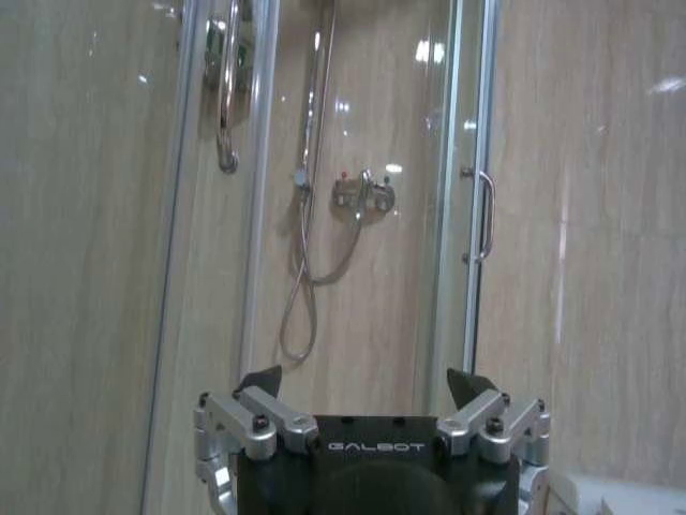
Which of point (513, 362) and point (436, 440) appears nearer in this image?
point (436, 440)

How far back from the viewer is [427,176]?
1156mm

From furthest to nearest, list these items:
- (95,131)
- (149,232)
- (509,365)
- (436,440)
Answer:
(509,365)
(149,232)
(95,131)
(436,440)

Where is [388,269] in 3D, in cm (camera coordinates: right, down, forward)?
(12.2, 2.4, 112.5)

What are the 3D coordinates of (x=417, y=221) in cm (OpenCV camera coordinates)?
(21.8, -9.4, 114.0)

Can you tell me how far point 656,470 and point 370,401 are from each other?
896 mm

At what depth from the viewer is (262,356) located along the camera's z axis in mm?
1100

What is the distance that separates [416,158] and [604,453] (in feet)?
2.989

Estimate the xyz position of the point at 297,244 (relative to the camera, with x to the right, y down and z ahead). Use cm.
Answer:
(-17.3, -3.9, 113.1)

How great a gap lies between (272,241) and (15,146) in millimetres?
666

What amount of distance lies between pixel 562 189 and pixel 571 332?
355mm

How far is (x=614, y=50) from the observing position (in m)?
1.200

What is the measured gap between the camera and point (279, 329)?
1.107m

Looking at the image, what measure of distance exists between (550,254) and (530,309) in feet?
0.507

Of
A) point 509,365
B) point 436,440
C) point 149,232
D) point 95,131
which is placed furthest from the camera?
point 509,365

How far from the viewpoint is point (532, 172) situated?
117.1cm

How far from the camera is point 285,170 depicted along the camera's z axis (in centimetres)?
115.2

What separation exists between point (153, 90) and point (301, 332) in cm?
64.1

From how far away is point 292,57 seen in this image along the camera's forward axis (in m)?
1.181

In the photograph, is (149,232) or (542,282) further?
(542,282)

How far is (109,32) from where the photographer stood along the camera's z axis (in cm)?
69.0

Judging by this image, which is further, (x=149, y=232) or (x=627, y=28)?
(x=627, y=28)

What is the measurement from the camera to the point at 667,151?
1.176 metres
